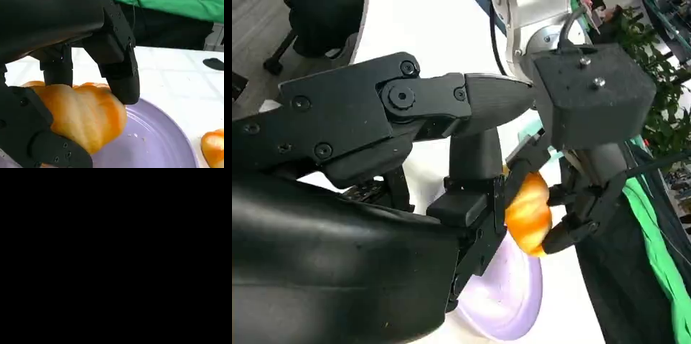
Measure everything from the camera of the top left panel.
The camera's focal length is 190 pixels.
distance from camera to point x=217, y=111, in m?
0.300
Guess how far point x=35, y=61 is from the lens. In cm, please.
38.1
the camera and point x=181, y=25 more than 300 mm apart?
yes
